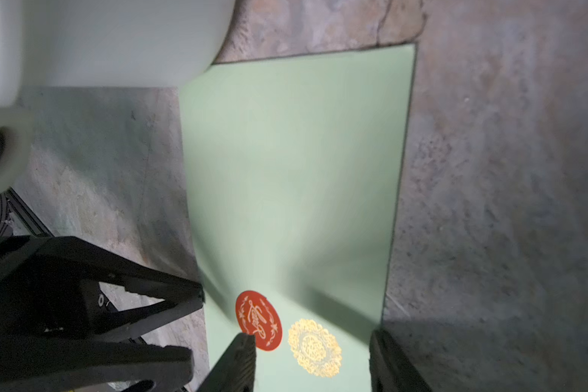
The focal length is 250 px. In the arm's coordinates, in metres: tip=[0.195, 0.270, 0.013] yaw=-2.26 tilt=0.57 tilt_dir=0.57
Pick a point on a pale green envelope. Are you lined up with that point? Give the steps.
Pale green envelope: pixel (294, 128)
Where the gripper would land: (325, 322)
Gap right in the picture: about -0.014 m
Gap up in the picture: about 0.073 m
Picture right, in the arm's axes = (cos(yaw), sin(yaw)) = (cos(-2.26), sin(-2.26)) = (-0.636, -0.772)
Picture up, in the arm's axes = (-sin(yaw), cos(yaw)) = (0.772, -0.636)
Move = gap right * picture right + gap up * picture up = -0.014 * (-0.636, -0.772) + 0.073 * (0.772, -0.636) = (0.065, -0.036) m
Goal = tip + move = (0.195, 0.270) + (0.065, -0.036) = (0.260, 0.234) m
Length of the move = sqrt(0.065^2 + (-0.036)^2) = 0.074 m
Lined up (within 0.02 m)? 0.074 >= 0.02, so no
